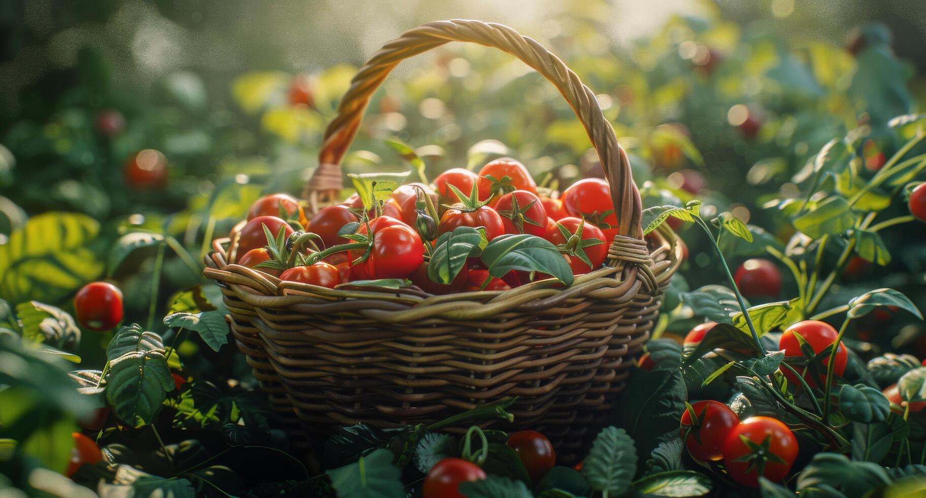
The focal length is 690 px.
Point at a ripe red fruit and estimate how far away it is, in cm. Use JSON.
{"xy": [819, 345], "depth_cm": 55.7}
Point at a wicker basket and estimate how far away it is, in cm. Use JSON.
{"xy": [453, 331], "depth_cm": 48.7}
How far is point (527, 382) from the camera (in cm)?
53.3
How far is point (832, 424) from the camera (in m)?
0.541
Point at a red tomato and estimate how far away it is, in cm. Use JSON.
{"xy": [389, 251], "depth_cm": 51.2}
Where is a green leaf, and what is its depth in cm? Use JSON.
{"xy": [525, 256], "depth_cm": 48.6}
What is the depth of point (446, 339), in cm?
48.7
